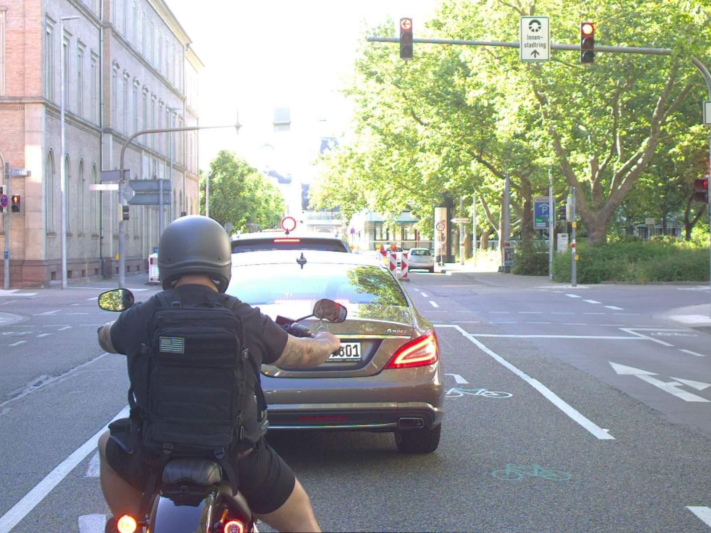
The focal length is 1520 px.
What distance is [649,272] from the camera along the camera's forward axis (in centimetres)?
5340

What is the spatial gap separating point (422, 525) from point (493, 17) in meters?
45.7

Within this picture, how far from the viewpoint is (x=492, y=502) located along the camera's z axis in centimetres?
896

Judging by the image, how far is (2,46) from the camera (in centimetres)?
4849

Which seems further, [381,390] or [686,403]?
[686,403]

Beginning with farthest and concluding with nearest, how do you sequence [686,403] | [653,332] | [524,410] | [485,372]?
1. [653,332]
2. [485,372]
3. [686,403]
4. [524,410]

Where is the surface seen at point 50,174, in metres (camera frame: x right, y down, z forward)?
(-9.67, -2.89, 48.16)

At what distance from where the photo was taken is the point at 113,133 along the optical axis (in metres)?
59.9

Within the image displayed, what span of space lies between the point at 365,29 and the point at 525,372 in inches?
2318

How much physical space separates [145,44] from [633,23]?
2535cm

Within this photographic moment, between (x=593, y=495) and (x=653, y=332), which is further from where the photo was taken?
(x=653, y=332)

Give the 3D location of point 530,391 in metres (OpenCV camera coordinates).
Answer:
(1.77, 1.26, 15.46)

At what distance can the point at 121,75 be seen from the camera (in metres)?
60.6

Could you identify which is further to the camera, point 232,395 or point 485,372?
point 485,372

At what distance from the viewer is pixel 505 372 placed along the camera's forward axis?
17.7 meters

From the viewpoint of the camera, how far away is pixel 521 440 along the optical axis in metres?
11.7

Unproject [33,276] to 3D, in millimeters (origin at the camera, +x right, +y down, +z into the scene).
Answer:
(-10194, 331, 48188)

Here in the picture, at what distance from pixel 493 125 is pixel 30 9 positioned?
2920 centimetres

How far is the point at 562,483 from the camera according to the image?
9.72 meters

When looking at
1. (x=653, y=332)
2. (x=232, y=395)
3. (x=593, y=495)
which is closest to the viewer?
(x=232, y=395)

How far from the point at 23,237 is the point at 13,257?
2.45 ft

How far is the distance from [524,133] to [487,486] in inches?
1979

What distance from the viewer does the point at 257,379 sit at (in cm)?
503
